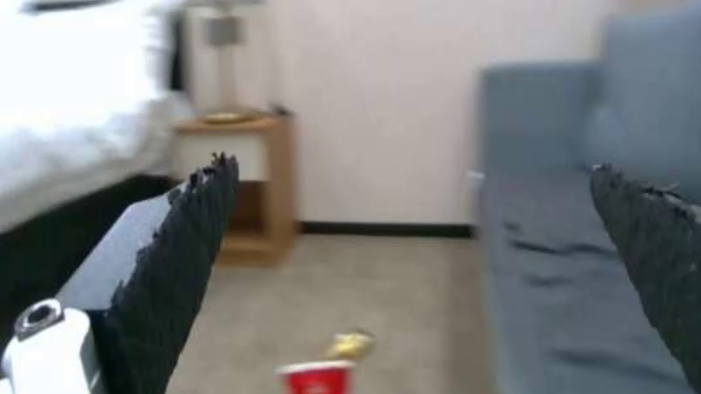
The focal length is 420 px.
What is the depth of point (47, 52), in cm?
176.3
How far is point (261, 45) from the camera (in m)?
1.928
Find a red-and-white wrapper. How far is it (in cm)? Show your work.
Pixel: (320, 383)
Endpoints: (289, 390), (350, 386)
Size in pixels = √((350 - 289)² + (390 - 386)²) = 61 px
True size ≈ 14.9 cm
Depth = focal length × true size / size in pixels = 420 × 14.9 / 61 = 102.6 cm
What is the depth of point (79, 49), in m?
1.724
